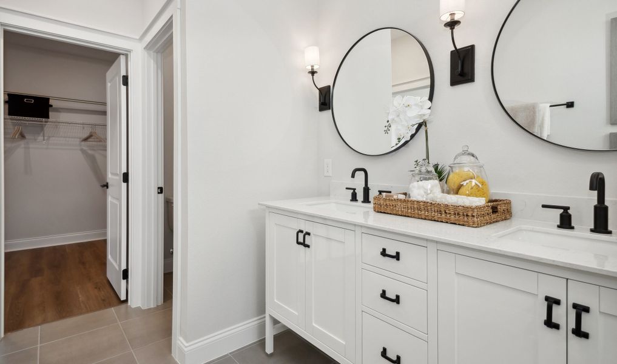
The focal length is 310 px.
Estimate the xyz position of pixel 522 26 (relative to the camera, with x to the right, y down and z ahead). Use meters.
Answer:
(0.89, -0.65, 1.30)

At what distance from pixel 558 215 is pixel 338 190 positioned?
48.7 inches

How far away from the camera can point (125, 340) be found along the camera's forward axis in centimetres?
203

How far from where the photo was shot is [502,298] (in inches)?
34.5

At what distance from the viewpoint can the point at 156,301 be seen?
2551 millimetres

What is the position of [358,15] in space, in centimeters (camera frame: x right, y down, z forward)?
(32, -109, 203)

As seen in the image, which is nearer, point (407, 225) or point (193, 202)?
point (407, 225)

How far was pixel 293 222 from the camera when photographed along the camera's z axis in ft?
5.34

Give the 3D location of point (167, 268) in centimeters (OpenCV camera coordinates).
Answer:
(-148, 91, 328)

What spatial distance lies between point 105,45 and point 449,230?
2.65 m

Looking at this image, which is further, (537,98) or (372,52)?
(372,52)

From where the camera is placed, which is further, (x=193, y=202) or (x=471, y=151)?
(x=193, y=202)

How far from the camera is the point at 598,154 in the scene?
1149 millimetres

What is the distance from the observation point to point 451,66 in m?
1.54

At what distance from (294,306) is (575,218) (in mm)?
1286

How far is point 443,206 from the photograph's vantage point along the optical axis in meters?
1.23

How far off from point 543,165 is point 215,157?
5.27 ft

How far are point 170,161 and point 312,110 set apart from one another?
1862 mm

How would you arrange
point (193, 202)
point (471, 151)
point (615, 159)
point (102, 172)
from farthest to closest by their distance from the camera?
point (102, 172) > point (193, 202) > point (471, 151) > point (615, 159)

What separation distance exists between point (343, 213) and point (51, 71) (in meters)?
4.78

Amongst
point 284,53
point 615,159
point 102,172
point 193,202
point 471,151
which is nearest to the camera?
point 615,159

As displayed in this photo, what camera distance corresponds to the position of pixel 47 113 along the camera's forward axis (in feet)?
13.1

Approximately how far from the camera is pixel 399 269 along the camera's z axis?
1134mm
